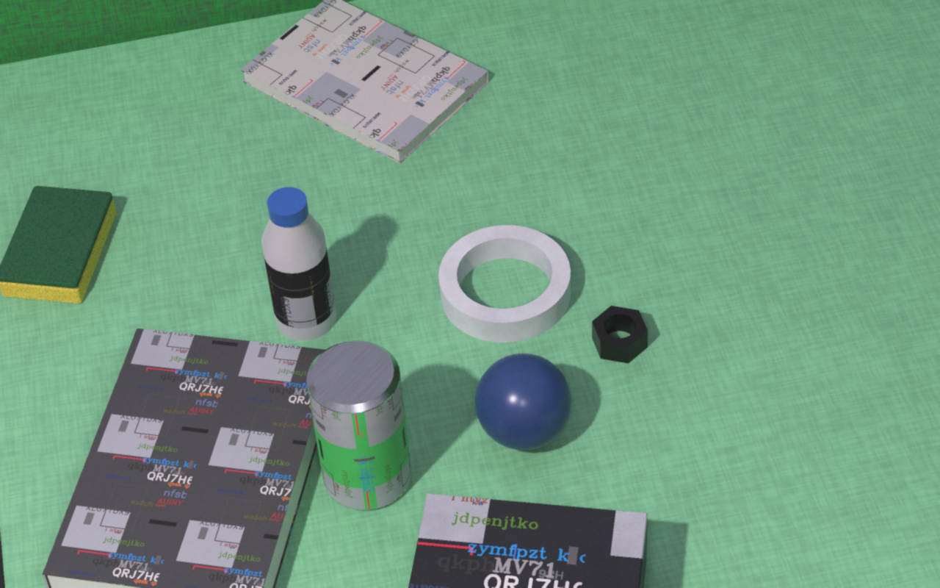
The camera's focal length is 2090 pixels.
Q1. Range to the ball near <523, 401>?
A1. 1.52 m

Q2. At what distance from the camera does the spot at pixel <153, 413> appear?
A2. 1.58 m

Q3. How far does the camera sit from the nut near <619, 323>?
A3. 1.64 m

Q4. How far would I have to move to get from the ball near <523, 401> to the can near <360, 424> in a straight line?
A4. 0.13 m

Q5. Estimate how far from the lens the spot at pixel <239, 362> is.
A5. 1.60 m

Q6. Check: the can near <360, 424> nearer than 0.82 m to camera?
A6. no

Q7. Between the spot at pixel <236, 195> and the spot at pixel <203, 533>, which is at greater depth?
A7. the spot at pixel <236, 195>

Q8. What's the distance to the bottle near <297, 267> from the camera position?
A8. 1.59 m

